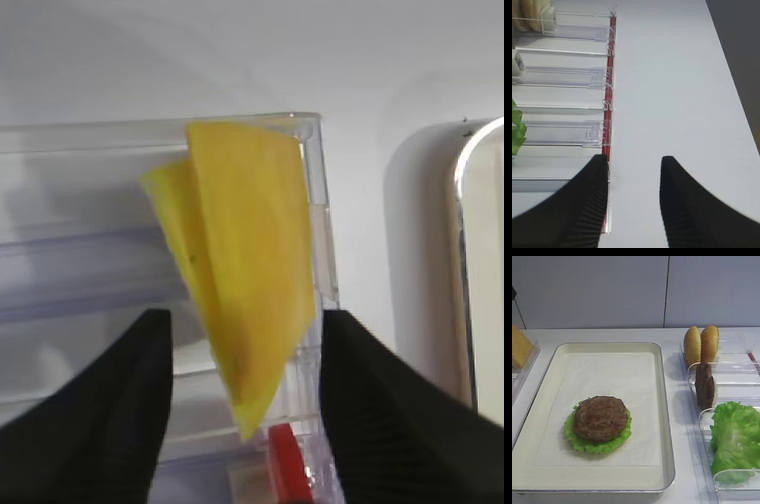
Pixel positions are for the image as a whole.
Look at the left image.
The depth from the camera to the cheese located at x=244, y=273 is 15.9 centimetres.
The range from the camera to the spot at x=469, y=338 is 23.9 centimetres.
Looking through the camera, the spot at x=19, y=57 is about 21.2 centimetres away.
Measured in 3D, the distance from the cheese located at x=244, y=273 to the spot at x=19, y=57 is 14.0 centimetres.
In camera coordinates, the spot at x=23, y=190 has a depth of 22.1 centimetres.
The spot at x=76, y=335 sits 23.2 centimetres from the camera.
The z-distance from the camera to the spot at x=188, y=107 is 22.2 centimetres.
